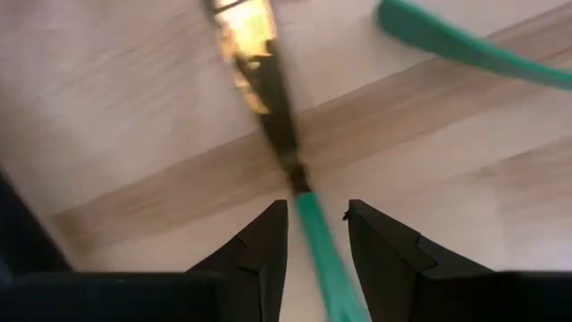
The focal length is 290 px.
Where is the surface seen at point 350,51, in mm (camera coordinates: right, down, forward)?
(22, -39, 101)

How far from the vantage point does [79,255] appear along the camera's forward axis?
127mm

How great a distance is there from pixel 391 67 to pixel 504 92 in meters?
0.043

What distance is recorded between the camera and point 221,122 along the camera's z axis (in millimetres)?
108

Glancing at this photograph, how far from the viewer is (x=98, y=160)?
4.38 inches

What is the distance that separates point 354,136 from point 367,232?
0.128 feet

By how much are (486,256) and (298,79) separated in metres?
0.110

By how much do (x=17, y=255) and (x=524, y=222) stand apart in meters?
0.198

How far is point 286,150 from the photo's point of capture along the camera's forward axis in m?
0.112

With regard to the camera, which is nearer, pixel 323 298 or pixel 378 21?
pixel 378 21

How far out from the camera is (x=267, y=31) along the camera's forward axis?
0.327 feet

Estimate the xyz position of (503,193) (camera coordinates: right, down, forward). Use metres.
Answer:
(0.086, 0.012, 0.115)

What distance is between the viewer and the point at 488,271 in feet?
0.197

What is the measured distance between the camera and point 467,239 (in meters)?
0.122

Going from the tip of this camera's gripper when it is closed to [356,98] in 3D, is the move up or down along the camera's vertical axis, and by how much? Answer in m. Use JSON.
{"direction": "up", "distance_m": 0.043}

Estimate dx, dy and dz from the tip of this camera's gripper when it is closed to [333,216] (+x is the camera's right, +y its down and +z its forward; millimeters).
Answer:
(9, 3, 10)

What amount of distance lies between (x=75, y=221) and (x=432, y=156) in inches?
5.86

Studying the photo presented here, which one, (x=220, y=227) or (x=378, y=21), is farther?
(x=220, y=227)

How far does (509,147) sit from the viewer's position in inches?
4.32

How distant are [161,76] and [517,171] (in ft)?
0.458

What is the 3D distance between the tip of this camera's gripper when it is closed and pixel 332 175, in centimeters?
1.7

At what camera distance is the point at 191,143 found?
0.109 metres

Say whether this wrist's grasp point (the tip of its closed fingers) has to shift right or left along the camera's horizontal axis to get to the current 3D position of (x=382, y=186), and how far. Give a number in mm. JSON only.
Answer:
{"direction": "right", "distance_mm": 28}

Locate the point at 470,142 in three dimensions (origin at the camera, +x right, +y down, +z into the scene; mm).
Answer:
(69, -8, 110)
